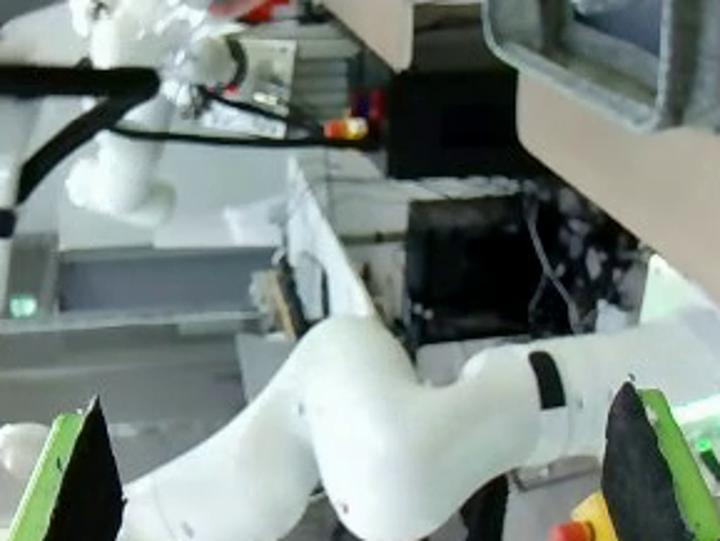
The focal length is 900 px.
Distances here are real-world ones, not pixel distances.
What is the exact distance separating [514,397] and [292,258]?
1972mm

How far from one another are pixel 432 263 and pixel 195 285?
271.6cm

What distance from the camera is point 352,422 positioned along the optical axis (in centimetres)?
69.1

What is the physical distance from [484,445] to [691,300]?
28.9 cm

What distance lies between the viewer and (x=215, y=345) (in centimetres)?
508.8

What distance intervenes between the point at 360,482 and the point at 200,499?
0.437 feet

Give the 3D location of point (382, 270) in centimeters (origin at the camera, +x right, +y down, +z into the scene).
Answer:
(7.2, 0.1, 289.2)

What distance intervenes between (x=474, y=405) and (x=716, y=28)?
0.37m

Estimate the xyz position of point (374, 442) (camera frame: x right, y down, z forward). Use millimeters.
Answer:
(12, 130, 679)

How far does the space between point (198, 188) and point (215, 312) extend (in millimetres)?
2702

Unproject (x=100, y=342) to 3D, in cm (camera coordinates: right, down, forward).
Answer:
(-146.8, 42.9, 503.4)

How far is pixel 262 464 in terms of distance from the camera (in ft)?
2.37

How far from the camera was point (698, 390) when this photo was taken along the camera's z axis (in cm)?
80.1

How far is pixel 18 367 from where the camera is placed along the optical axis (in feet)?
15.58

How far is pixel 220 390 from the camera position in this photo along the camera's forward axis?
4.71 meters

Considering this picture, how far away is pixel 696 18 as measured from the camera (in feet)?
1.69

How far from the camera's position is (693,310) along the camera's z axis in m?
0.86

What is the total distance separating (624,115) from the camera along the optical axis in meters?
0.57
